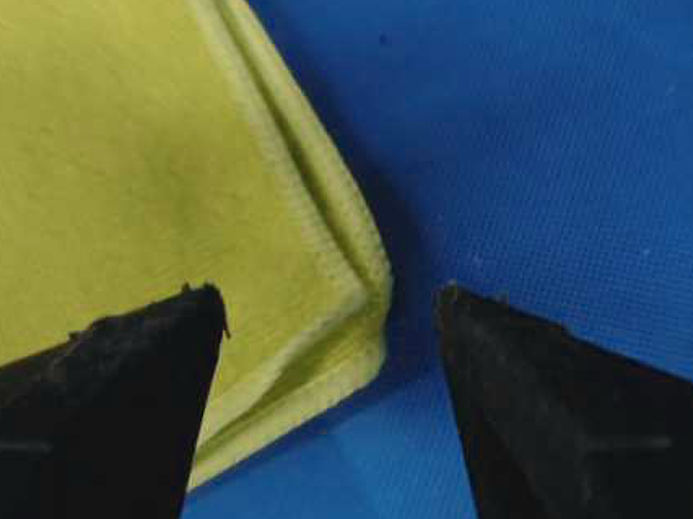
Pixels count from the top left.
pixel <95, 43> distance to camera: 22.9 cm
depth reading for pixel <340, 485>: 22.1 cm
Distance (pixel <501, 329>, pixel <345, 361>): 8.3 cm
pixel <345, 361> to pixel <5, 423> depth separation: 11.6 cm
